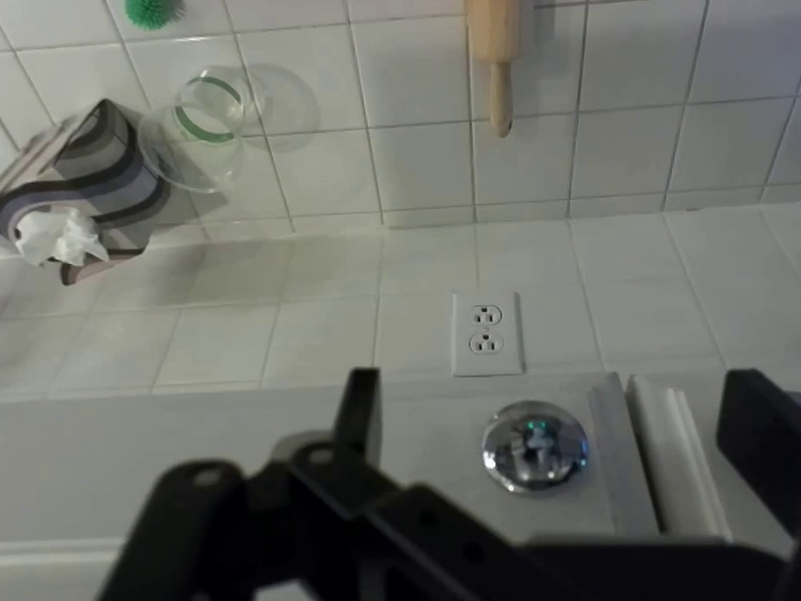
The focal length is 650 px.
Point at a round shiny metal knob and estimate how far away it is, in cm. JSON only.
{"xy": [534, 441], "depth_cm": 19.5}
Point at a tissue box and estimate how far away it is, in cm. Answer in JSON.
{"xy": [80, 170], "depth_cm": 61.6}
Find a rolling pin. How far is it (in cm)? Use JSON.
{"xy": [503, 29], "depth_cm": 56.5}
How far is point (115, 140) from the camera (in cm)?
66.6
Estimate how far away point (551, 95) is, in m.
0.672
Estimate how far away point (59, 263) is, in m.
0.665
